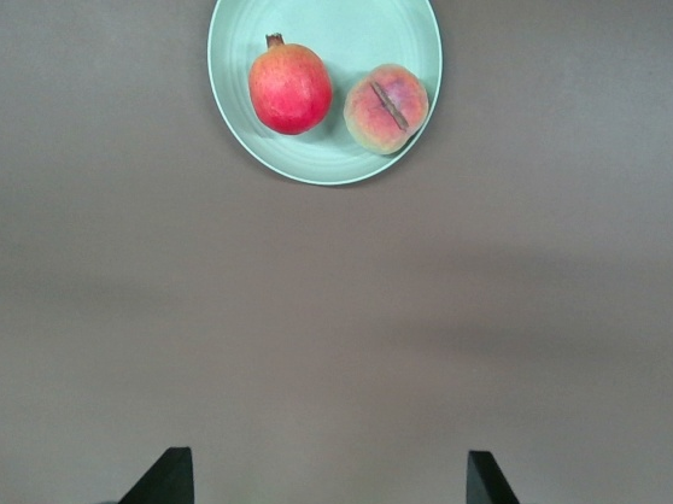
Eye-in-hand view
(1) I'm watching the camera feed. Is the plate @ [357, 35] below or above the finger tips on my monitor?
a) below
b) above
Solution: b)
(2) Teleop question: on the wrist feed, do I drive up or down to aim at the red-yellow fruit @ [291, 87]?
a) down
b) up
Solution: b)
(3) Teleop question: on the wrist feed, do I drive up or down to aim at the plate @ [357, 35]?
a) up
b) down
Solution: a)
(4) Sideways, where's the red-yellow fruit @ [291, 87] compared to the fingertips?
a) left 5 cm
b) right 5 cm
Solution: a)
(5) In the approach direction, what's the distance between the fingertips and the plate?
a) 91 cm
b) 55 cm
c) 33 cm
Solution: c)
